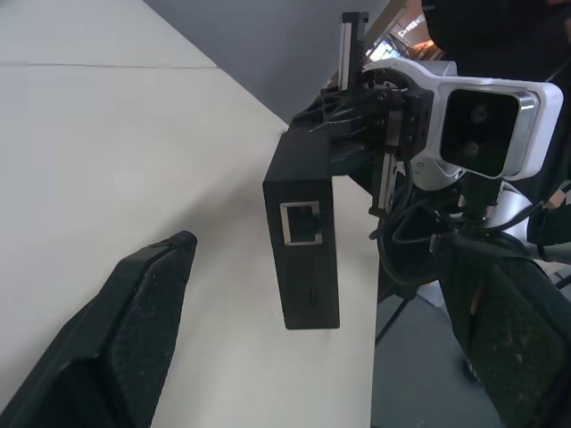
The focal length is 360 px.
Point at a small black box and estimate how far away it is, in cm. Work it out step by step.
Location: (298, 187)
Endpoints: (269, 231), (334, 228)
Span in pixels = √((334 - 269)² + (231 - 228)²) = 65 px
Actual span ≈ 1.9 cm
Distance from the camera = focal length × actual span / span in pixels = 360 × 1.9 / 65 = 10.5 cm
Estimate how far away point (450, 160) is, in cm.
17.8
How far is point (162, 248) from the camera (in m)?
0.09
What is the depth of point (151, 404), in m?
0.07
